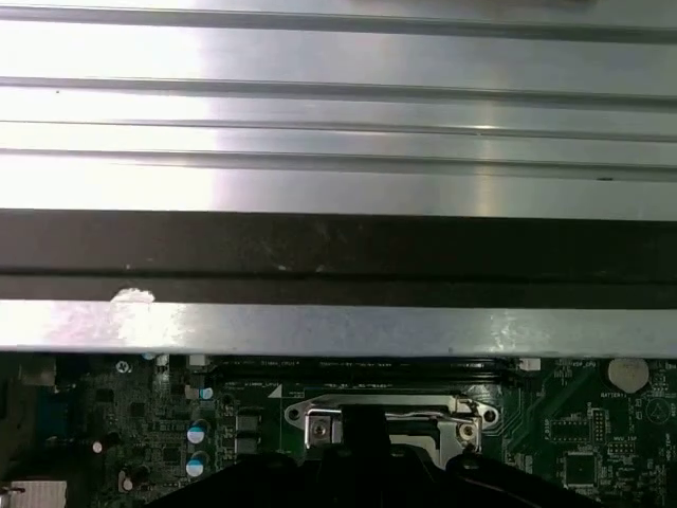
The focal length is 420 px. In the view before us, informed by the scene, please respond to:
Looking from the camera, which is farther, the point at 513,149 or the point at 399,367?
the point at 513,149

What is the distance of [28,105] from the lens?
22.7 cm

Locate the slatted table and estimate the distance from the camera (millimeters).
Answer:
[339,127], 232 millimeters

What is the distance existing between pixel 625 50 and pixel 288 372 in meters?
0.254

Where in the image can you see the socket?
(423, 416)

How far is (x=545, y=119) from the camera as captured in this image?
0.764 feet

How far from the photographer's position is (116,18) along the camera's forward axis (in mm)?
230

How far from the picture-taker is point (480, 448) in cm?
19.7

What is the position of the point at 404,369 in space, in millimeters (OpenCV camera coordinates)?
(32, 52, 197)

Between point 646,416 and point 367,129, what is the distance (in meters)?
0.203

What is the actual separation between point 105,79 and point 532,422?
285 mm

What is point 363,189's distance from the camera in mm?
235

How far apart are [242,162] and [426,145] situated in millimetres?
102

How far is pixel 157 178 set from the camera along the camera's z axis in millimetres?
230

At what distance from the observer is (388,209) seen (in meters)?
0.234

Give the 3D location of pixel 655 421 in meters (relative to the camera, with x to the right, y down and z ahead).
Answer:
(0.157, 0.080, 0.204)

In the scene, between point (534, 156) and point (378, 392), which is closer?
point (378, 392)

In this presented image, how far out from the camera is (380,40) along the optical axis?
231 millimetres
